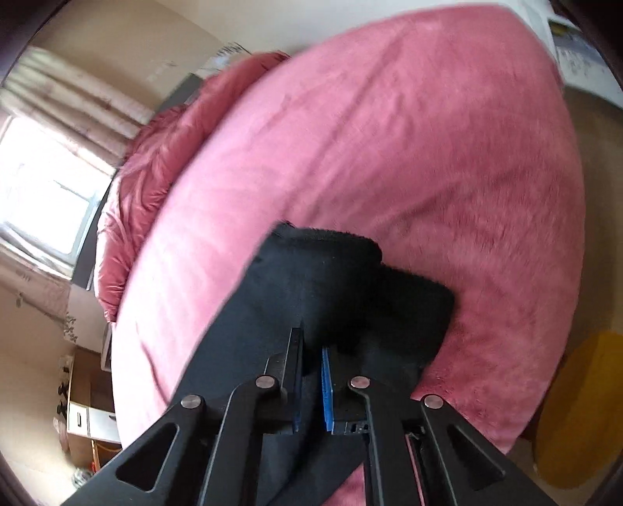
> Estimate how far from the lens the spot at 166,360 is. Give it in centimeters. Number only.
32.1
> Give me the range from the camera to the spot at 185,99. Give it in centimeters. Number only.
132.1
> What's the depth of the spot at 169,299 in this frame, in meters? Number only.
0.393
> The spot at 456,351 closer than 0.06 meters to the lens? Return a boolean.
false
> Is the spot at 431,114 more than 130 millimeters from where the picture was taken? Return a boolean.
true
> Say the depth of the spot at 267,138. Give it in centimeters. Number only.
39.9
